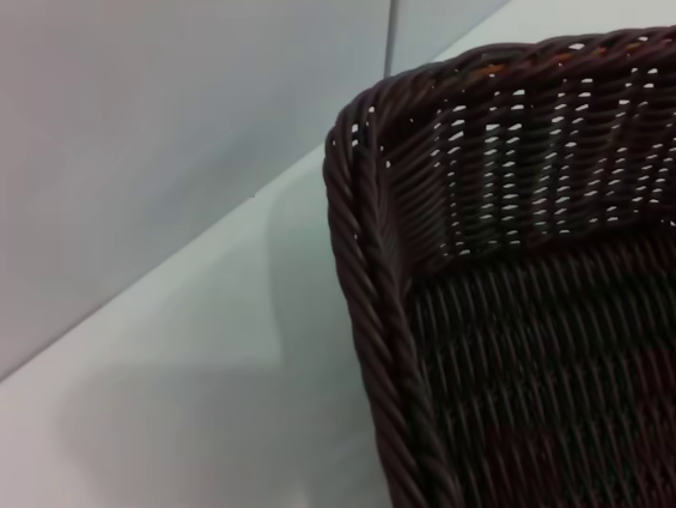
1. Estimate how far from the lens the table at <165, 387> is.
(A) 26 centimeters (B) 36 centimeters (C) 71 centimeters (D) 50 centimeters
(B) 36 centimeters
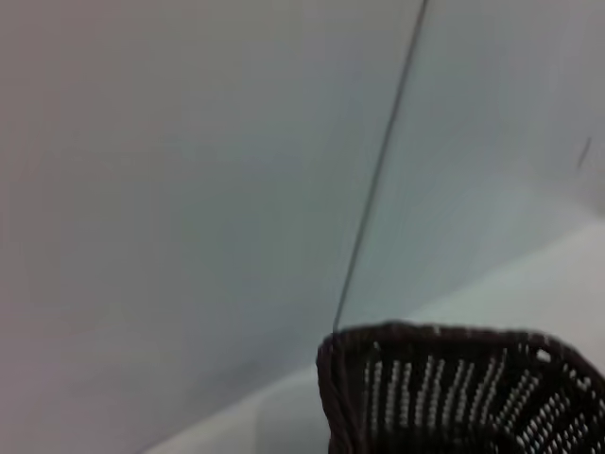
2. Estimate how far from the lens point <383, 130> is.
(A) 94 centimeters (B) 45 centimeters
(B) 45 centimeters
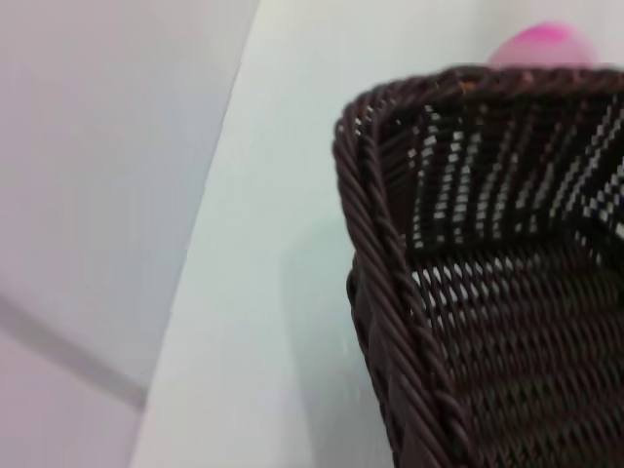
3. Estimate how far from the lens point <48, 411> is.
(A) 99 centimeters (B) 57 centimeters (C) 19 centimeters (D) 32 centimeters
(D) 32 centimeters
